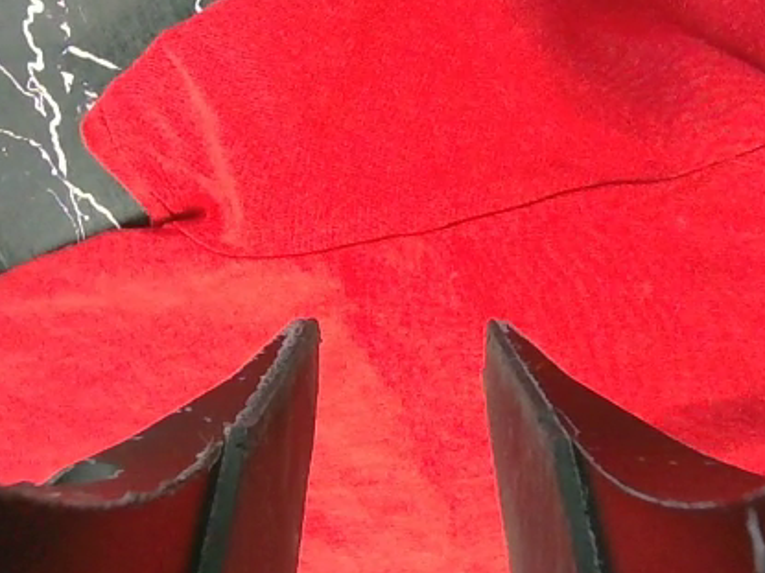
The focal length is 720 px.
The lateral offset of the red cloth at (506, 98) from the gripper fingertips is 1.2 inches right.
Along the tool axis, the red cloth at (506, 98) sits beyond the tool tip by 3.2 inches.
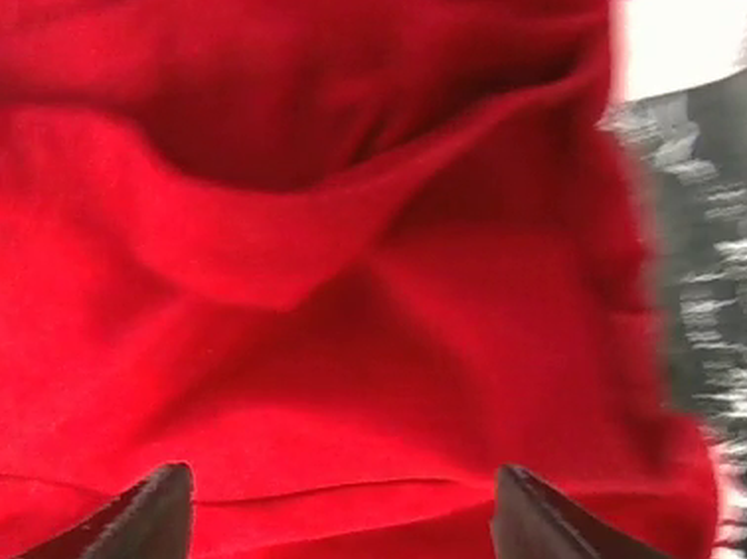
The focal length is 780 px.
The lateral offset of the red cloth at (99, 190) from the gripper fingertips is 2.5 inches left.
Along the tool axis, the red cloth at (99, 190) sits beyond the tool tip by 3.4 inches.
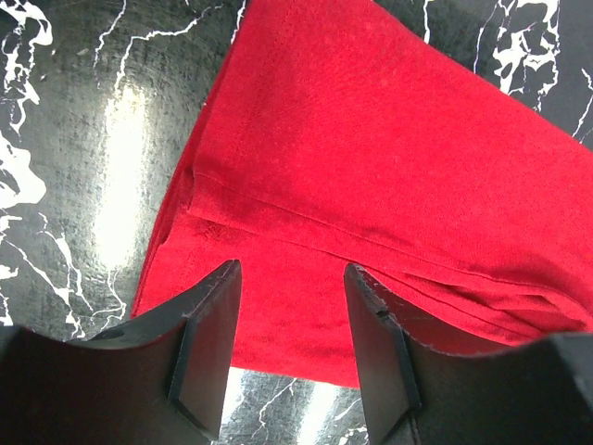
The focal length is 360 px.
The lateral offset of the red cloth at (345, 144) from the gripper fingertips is 1.1 inches right.
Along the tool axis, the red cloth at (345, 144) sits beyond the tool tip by 3.6 inches.
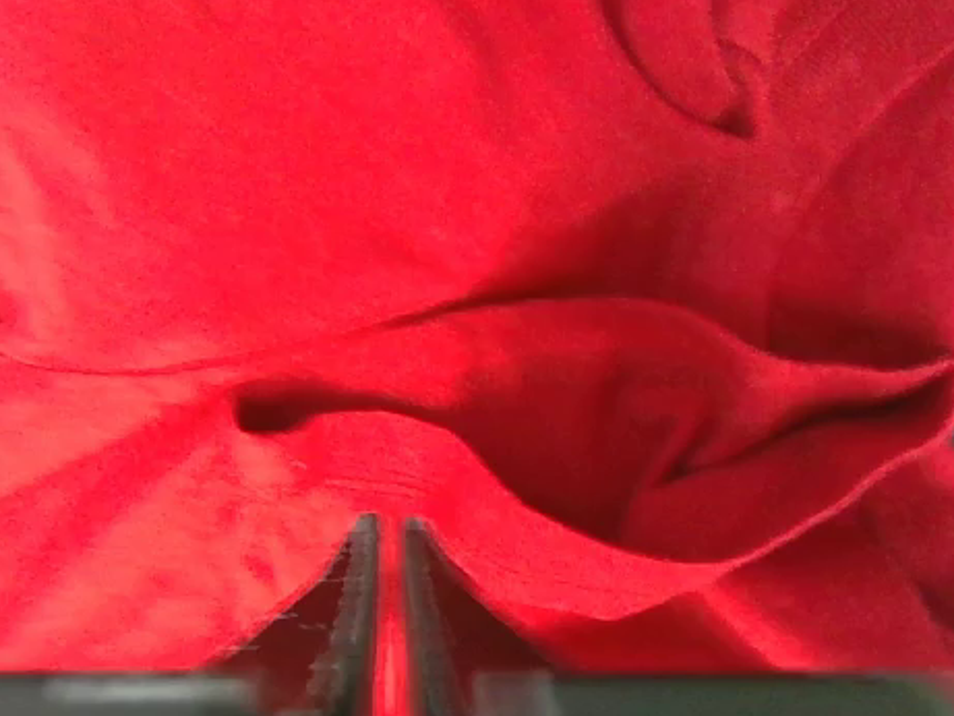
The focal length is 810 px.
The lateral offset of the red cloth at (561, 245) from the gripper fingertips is 1.5 inches right.
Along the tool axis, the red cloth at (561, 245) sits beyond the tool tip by 2.7 inches.
